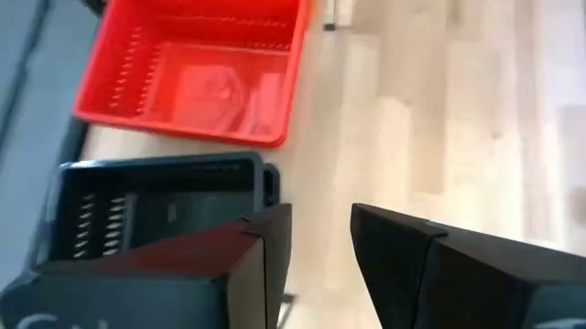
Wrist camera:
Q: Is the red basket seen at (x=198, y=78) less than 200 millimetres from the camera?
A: No
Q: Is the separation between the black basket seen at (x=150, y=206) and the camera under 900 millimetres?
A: Yes
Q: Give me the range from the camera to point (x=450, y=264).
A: Approx. 55 millimetres
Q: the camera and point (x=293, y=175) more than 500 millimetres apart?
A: No
